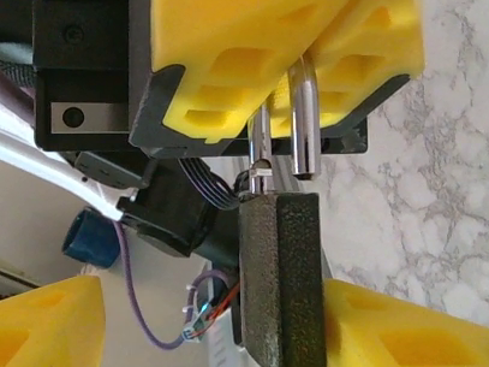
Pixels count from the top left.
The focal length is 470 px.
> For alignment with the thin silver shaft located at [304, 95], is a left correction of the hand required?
no
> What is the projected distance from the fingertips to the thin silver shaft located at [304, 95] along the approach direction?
0.007 meters along the approach axis.
